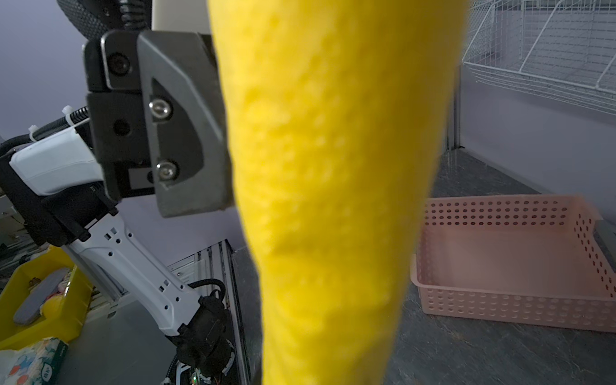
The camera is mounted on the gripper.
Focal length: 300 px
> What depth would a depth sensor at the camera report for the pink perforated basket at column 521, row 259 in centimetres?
About 58.3 cm.
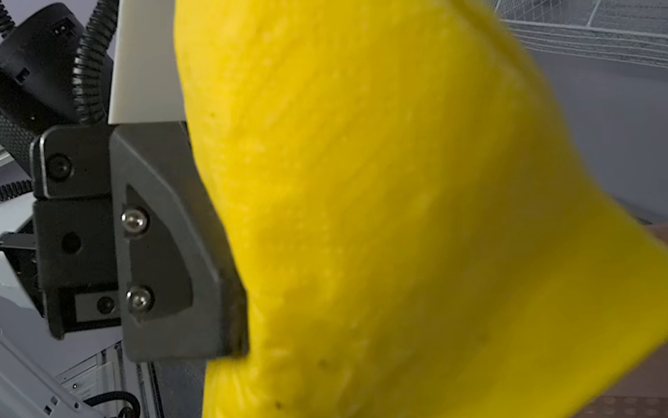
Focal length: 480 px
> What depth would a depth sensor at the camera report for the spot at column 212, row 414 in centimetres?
About 9.3 cm.
